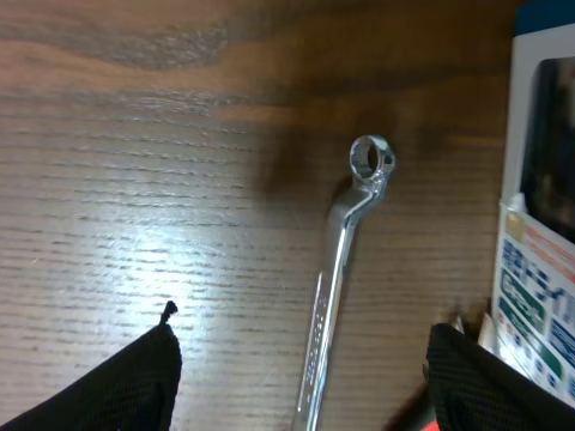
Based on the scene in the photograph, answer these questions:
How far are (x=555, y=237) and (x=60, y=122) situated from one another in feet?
0.508

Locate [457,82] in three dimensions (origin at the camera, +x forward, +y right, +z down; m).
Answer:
(0.123, 0.055, -0.043)

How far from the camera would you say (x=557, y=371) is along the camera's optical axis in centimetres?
10.7

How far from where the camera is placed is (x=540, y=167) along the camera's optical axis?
4.34 inches

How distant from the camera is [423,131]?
12.8 cm

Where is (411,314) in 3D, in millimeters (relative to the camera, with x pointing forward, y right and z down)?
(150, 49, 39)

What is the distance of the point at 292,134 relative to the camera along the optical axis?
12.9cm

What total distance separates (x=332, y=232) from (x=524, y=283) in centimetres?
6.4

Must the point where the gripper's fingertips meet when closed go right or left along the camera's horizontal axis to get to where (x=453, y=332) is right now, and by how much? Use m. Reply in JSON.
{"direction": "right", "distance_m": 0.034}

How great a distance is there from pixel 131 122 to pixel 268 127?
0.148 ft

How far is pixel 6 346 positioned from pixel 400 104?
17.5 centimetres

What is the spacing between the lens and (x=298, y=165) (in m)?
0.132

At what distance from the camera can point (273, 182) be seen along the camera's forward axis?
0.440 ft

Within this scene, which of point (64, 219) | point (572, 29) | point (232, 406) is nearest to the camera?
point (572, 29)

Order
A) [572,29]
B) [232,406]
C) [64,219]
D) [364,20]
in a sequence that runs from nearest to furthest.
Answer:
1. [572,29]
2. [364,20]
3. [64,219]
4. [232,406]

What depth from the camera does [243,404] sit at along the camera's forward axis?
6.49 inches

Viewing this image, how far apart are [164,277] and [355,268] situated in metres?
0.071

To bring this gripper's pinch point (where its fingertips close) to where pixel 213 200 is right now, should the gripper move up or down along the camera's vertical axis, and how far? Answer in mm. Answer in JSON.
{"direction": "up", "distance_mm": 40}

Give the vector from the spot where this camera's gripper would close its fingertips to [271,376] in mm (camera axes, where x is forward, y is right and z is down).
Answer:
(65, -10, 32)

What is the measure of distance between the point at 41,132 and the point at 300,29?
91 millimetres

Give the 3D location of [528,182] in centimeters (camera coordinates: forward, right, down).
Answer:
(11.6, 7.4, -1.0)

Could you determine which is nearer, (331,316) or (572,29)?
(572,29)

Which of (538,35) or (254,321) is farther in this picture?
(254,321)

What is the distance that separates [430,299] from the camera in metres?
0.148

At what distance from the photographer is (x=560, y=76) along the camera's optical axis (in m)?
0.098

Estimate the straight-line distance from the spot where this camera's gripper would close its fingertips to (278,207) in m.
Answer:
0.057

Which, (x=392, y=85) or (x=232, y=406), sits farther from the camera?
(x=232, y=406)
